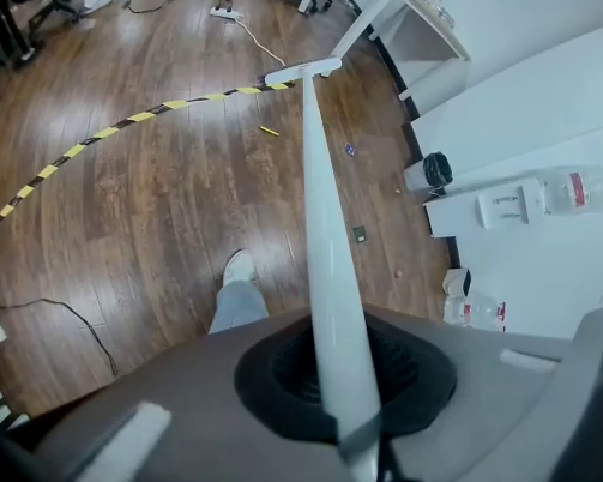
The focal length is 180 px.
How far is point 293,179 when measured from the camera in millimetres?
833

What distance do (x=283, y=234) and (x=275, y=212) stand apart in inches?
4.02

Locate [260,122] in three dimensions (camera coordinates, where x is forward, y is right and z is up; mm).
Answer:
(775, -216, 564)

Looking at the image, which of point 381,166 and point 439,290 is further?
point 439,290

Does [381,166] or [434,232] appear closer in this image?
[381,166]

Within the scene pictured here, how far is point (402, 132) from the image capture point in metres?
1.203

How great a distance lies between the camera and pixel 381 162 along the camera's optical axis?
1072mm

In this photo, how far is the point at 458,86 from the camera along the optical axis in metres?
0.784

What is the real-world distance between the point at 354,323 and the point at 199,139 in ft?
2.920

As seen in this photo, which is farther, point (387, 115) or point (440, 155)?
point (387, 115)

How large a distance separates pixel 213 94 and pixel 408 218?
140.4cm

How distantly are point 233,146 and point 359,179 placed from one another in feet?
2.293

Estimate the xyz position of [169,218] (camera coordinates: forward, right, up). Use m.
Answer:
(0.643, -0.513, 0.072)

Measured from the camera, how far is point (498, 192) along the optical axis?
706 millimetres

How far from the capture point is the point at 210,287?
0.694 metres

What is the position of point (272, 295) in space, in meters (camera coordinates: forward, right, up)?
(0.780, -0.125, -0.234)

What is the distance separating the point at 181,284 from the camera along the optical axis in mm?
655

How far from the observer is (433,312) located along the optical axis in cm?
123.5

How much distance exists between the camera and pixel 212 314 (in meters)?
0.691

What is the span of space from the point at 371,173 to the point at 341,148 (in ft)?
0.834

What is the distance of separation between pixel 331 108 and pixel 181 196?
3.143ft
